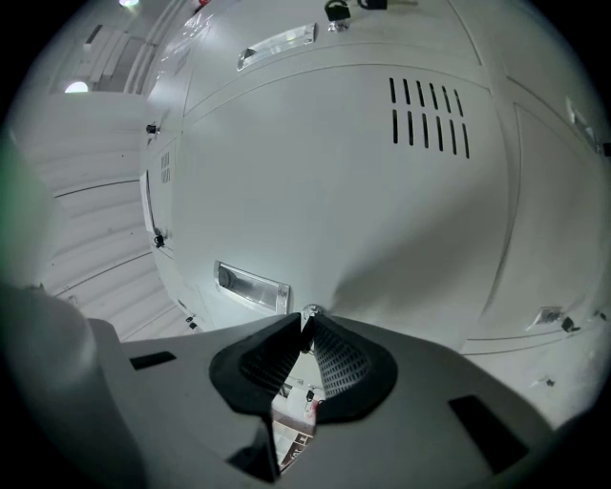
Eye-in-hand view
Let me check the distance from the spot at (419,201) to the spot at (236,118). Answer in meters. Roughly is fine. 0.21 m.
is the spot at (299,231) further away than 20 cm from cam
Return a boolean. False
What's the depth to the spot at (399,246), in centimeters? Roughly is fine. 11 cm.
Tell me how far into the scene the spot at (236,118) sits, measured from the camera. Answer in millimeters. 126 mm.
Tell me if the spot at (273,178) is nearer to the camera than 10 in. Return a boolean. True
